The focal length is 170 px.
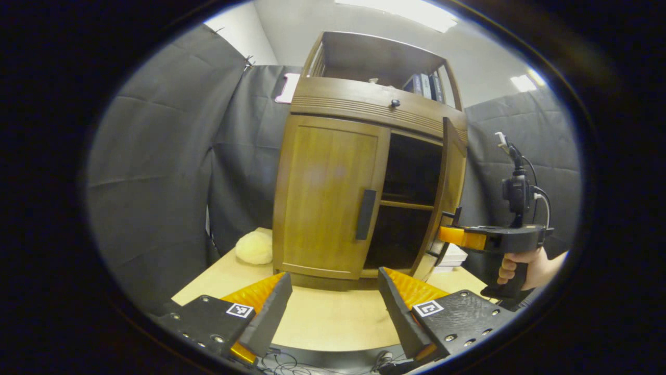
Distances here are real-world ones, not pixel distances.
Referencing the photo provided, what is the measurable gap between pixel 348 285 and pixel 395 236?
416 mm

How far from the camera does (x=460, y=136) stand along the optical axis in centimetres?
42.5

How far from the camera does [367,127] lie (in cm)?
42.1

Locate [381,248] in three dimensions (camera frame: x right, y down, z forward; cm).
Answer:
(22.6, 31.3, 70.1)

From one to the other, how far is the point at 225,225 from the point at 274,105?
3.030 feet

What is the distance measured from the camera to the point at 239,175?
2.892ft

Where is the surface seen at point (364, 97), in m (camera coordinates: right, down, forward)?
(0.094, -0.303, 0.412)

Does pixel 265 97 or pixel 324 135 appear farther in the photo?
pixel 265 97

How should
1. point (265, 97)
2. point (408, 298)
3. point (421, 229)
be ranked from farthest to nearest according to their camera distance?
point (265, 97), point (421, 229), point (408, 298)

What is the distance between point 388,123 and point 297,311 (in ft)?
2.324

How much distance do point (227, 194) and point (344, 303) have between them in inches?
35.02

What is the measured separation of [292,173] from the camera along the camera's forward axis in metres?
0.437

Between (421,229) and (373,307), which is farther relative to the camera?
(421,229)

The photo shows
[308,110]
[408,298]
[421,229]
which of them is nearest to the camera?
[408,298]

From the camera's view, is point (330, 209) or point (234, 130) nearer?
point (330, 209)

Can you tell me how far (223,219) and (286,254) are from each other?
64.0cm

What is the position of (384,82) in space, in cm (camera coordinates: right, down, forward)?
(32.6, -75.8, 80.5)

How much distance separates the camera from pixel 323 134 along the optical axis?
422 mm

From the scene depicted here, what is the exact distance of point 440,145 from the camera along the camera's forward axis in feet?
1.416

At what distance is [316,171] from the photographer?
17.24 inches

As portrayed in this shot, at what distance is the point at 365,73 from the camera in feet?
2.650

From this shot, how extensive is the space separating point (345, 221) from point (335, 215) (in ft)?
0.113

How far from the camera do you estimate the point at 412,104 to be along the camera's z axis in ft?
1.359
